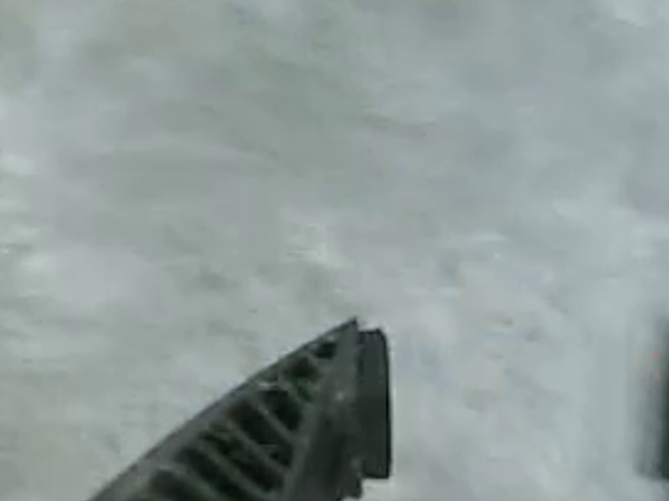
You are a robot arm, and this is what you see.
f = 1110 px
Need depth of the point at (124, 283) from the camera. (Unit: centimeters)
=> roughly 22.5 cm
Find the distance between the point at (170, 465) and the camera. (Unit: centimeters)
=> roughly 10.8 cm
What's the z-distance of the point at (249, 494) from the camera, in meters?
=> roughly 0.107 m
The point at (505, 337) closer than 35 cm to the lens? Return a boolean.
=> true
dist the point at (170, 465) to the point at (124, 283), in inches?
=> roughly 4.8 in
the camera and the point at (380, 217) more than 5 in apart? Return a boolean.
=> true
